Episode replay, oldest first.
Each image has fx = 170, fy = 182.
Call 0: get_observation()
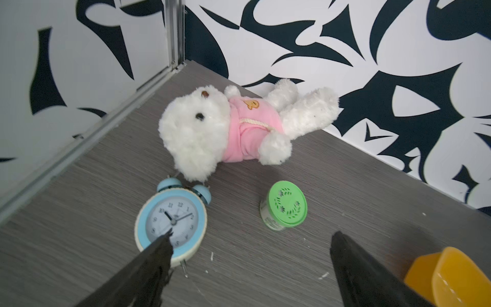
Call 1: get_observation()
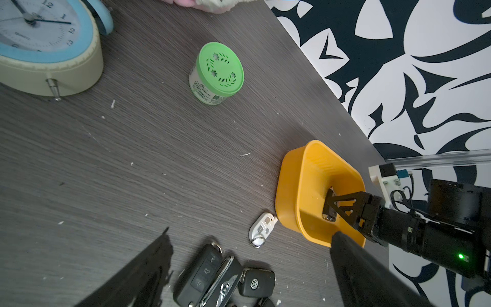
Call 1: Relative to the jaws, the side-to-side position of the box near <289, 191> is 67 millimetres to the right.
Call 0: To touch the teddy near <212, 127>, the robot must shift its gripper 53 millimetres to the left, 0 millimetres up and 175 millimetres forward.
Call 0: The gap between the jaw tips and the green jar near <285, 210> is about 189 millimetres.
